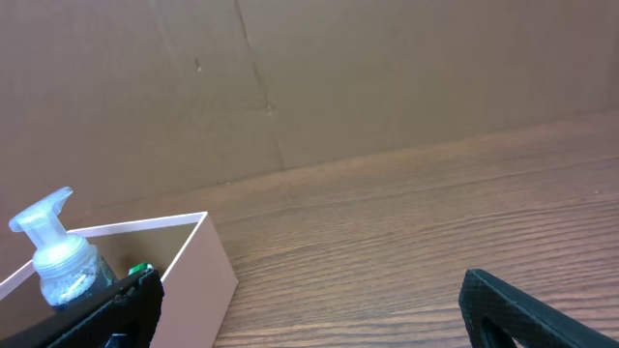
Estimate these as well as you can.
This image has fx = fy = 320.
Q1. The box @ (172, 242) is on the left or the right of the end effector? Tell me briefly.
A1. Left.

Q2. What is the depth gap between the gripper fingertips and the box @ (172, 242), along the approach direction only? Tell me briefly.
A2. Looks like 0.222 m.

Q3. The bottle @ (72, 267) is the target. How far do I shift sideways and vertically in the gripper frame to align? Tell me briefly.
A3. Move the gripper 0.213 m left and 0.123 m down.

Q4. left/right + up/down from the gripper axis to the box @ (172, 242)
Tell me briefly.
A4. It's 0.156 m left and 0.152 m down.

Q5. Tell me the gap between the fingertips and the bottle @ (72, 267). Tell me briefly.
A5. Approximately 0.286 m.

